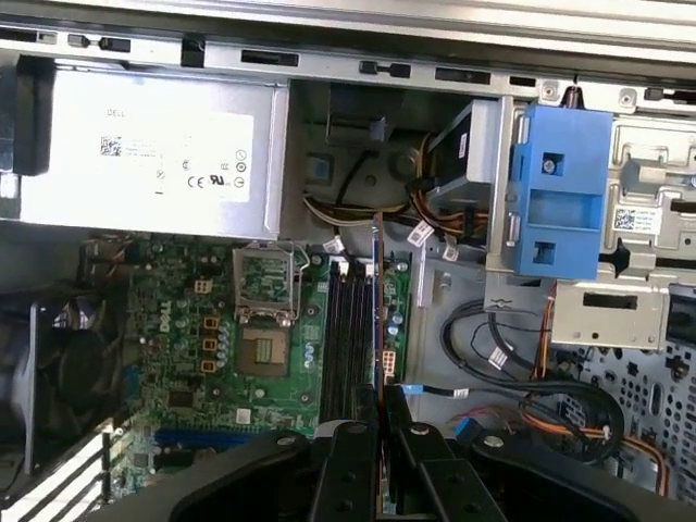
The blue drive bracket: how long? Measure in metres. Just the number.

0.082

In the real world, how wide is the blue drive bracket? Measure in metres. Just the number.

0.046

